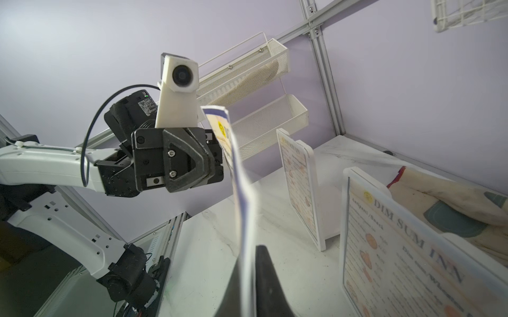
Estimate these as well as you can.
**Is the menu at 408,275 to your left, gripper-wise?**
No.

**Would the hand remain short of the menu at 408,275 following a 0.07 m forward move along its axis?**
No.

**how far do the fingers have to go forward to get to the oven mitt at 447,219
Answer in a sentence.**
Only counting the approach direction, the oven mitt at 447,219 is forward of the fingertip plane by 0.169 m.

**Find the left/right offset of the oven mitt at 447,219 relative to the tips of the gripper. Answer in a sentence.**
To line the gripper up with the oven mitt at 447,219, it needs to move 0.339 m right.

